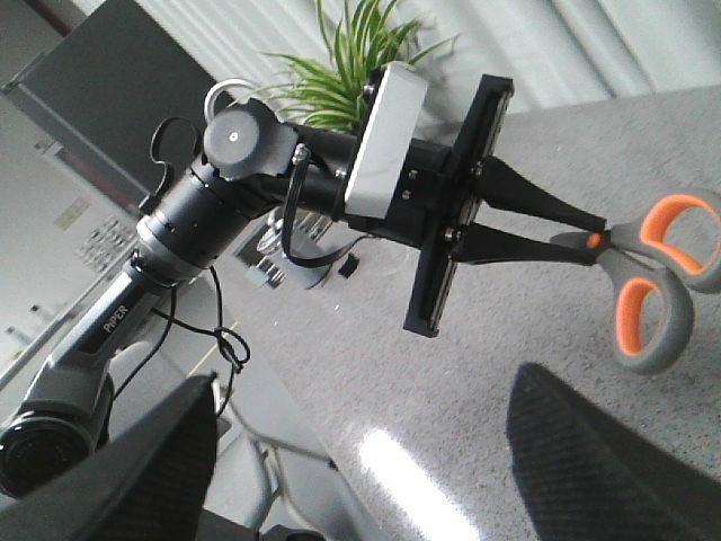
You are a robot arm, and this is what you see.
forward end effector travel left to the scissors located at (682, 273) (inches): 3.8
